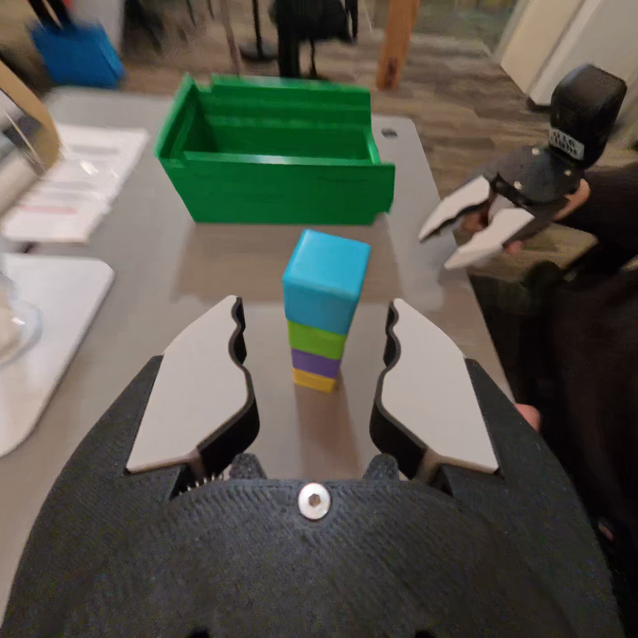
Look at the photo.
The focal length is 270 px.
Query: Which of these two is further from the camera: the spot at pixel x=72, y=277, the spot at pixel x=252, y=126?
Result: spot at pixel x=252, y=126
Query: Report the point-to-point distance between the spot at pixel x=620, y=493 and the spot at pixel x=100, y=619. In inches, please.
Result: 15.5
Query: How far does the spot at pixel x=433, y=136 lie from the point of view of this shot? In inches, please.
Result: 79.7
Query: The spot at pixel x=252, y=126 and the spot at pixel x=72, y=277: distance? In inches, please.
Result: 14.0
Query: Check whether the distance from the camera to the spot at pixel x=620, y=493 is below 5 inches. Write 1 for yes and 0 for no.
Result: 0
